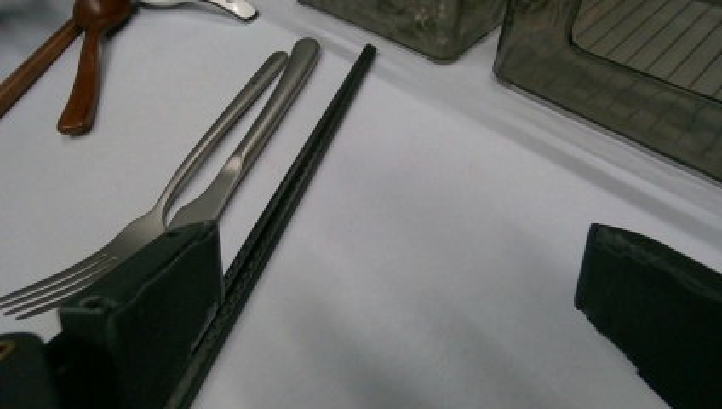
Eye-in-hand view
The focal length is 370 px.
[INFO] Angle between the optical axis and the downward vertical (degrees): 36 deg
